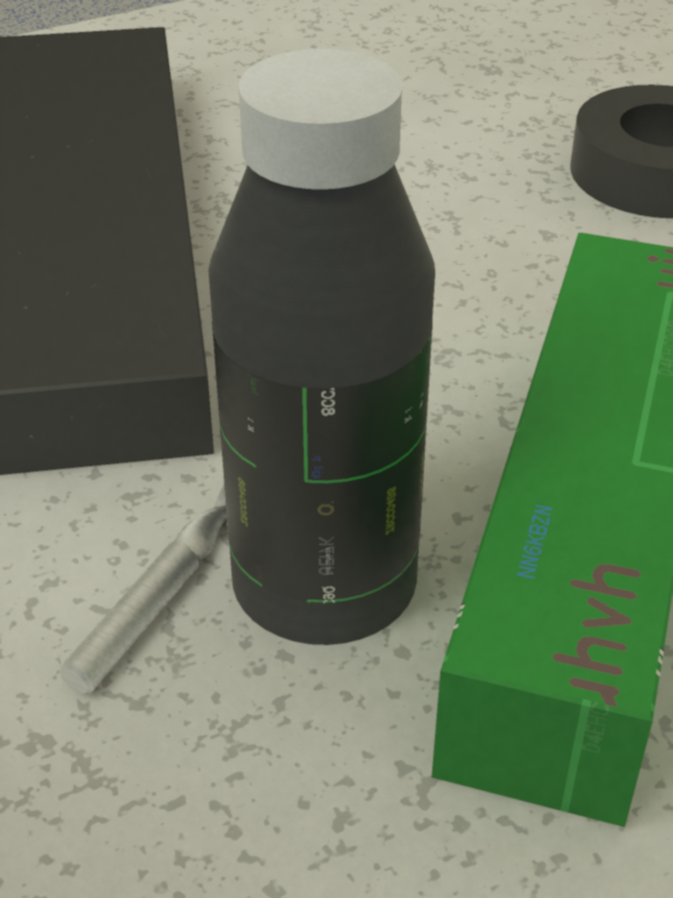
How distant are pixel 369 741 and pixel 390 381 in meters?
0.082

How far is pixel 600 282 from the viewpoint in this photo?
357 mm

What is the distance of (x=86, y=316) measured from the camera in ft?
1.181

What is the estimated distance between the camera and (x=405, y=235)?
9.96 inches

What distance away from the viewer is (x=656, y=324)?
0.343 metres

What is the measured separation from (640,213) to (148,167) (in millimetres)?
168

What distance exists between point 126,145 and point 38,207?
4.5cm

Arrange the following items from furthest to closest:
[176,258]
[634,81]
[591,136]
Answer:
[634,81], [591,136], [176,258]

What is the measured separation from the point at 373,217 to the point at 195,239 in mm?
205

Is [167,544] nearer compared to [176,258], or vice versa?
[167,544]

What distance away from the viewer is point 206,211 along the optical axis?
1.493 feet

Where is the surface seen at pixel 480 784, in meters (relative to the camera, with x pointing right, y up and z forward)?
(0.030, -0.071, 0.278)

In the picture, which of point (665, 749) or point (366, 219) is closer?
point (366, 219)

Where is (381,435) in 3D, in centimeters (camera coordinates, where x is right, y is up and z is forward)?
(0.9, 0.3, 27.1)

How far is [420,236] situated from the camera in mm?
260

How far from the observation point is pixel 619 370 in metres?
0.328

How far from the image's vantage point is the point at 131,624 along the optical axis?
0.305 m
